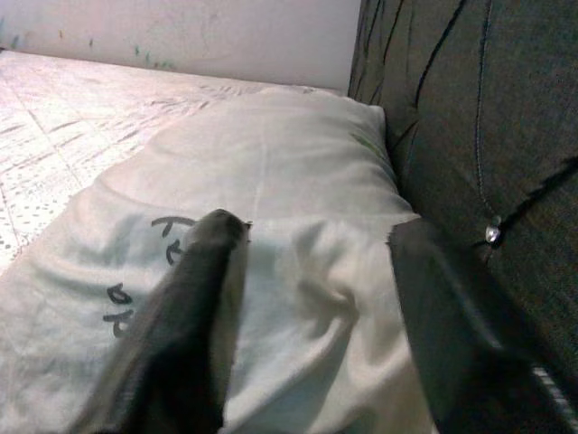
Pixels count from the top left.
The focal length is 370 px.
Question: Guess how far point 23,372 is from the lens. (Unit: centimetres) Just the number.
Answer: 21.5

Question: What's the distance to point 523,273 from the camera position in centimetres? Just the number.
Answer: 19.8

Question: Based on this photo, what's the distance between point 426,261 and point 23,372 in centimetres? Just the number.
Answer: 24.3

